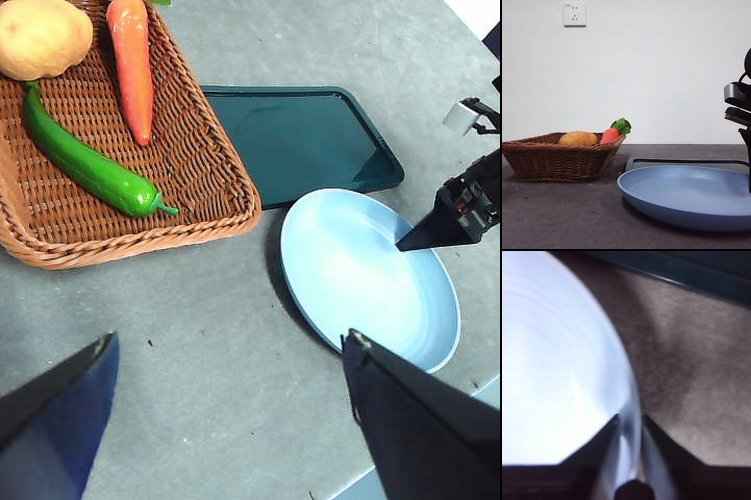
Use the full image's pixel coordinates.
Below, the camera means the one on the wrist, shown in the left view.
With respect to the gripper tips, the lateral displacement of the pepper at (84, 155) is 11 centimetres left.
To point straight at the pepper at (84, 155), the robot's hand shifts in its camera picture up.
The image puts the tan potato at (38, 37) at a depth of 38 centimetres.
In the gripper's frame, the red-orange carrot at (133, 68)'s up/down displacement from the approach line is 8 centimetres up.
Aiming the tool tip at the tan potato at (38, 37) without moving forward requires 16 centimetres left and 10 centimetres up.
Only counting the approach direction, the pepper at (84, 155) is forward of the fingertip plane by 25 centimetres.
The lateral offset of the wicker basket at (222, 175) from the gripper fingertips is 1 centimetre left.
